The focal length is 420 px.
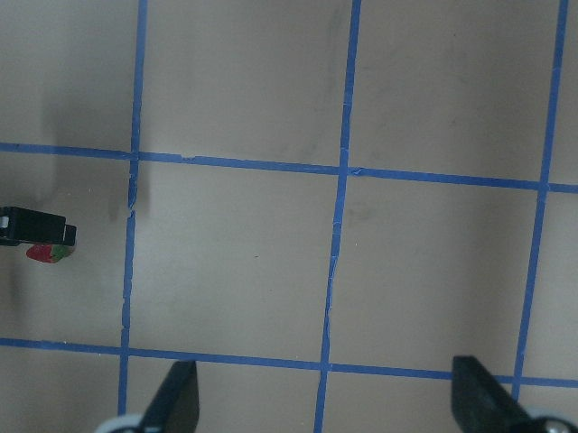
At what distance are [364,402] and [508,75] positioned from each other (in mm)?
422

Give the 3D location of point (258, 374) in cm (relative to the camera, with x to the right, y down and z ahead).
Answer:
(-3.8, 19.0, 50.8)

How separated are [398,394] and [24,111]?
0.554m

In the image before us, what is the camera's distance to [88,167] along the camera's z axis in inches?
19.15

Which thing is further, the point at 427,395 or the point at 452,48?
the point at 427,395

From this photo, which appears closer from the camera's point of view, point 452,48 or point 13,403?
point 452,48

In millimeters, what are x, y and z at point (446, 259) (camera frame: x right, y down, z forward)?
(185, 49, 496)

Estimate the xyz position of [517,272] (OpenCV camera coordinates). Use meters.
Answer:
(0.270, 0.065, 0.498)

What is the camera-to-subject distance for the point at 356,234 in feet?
1.620

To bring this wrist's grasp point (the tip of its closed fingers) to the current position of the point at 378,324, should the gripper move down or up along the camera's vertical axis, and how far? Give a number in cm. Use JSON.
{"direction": "down", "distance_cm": 7.0}

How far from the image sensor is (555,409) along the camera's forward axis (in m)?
0.511

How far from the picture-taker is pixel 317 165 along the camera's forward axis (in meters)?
0.487

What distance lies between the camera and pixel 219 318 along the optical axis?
0.502 metres

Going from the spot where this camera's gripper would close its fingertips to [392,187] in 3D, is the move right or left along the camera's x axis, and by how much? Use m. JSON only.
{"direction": "right", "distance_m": 0.107}

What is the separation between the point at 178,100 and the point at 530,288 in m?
0.469

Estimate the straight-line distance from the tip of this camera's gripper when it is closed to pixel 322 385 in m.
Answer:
0.379

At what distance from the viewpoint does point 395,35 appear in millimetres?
475

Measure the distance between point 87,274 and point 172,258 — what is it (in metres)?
0.103

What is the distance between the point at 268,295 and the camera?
50.0 cm

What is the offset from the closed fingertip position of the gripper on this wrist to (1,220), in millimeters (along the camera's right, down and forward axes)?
(-248, -56, 180)

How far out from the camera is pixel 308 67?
0.478 m

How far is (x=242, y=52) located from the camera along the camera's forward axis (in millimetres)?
476

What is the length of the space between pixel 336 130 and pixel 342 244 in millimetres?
134

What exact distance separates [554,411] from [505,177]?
0.972 feet
